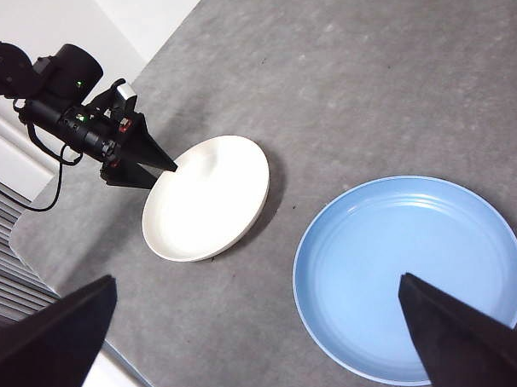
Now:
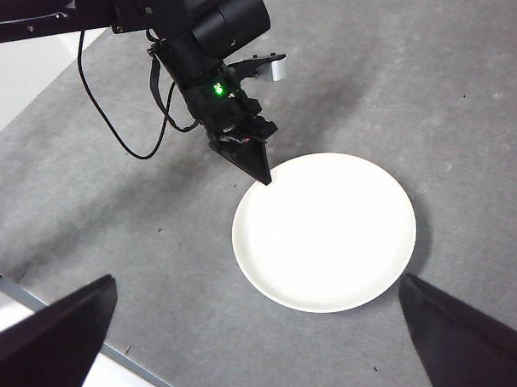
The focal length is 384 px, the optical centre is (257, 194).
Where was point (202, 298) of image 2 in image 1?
[255, 346]
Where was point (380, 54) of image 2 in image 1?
[476, 32]
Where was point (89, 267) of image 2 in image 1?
[143, 298]
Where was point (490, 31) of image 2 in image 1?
out of view
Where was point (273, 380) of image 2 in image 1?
out of view
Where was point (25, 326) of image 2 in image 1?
on the gripper
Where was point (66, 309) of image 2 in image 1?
on the gripper
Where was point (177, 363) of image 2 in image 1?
out of view
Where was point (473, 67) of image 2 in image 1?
out of view
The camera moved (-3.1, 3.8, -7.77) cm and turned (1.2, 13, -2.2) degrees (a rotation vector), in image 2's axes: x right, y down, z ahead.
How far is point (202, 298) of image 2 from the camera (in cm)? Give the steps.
Match in image 1: (255, 346)
Lens distortion: small
Corrected for the turn = (255, 346) rotated by (-1.2, -13, 2.2) degrees = (160, 358)
Parallax in y = 358 - 298 = 60 px
Pixels from centre = 358 - 194 = 164 px
Depth = (focal length * move down - pixels from centre * move ahead) / parallax = (384 * 3.8 - 164 * (-7.77)) / 60 = (1459.2 - (-1274.28)) / 60 = 2733.48 / 60 = 45.6 cm
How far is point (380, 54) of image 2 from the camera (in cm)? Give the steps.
Match in image 1: (476, 32)
Lens distortion: small
Corrected for the turn = (476, 32) rotated by (-1.2, -13, 2.2) degrees = (376, 62)
Parallax in y = 62 - 54 = 8 px, too small to triangulate
Depth ≈ 61.5 cm
